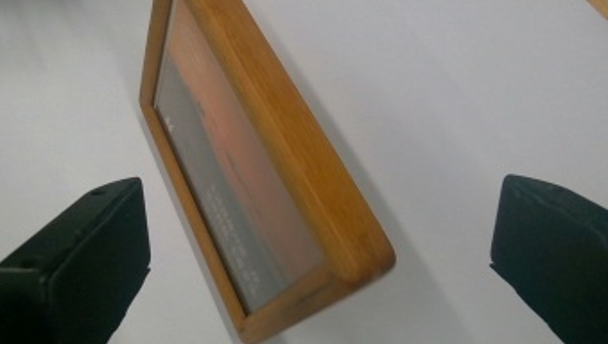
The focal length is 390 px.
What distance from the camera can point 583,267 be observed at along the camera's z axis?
0.068 m

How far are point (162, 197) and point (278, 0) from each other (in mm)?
177

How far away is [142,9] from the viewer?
0.963 feet

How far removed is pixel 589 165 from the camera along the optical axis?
26.7cm

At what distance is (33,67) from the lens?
27.0cm

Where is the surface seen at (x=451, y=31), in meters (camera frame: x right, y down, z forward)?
(0.112, -0.108, 0.301)

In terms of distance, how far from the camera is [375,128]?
26.8cm

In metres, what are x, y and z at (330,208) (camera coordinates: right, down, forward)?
(0.009, 0.012, 0.128)

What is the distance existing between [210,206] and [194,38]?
87 mm

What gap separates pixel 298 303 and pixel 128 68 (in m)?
0.216

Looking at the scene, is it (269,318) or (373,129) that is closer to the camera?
(269,318)

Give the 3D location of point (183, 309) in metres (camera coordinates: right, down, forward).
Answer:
(-0.069, 0.079, 0.222)

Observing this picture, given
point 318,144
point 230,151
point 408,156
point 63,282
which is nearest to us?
point 63,282

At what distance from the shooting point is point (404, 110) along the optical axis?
0.274 m

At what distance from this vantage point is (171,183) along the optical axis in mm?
247

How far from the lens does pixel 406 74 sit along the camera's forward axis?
28.5 cm

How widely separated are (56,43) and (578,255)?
1.085 feet

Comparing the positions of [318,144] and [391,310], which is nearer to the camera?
[318,144]

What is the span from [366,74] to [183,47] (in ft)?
0.472

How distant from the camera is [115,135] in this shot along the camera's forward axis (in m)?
0.256

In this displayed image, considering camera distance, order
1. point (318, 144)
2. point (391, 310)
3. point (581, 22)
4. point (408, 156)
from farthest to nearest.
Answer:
point (581, 22) → point (408, 156) → point (391, 310) → point (318, 144)

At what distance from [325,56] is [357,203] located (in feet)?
0.603
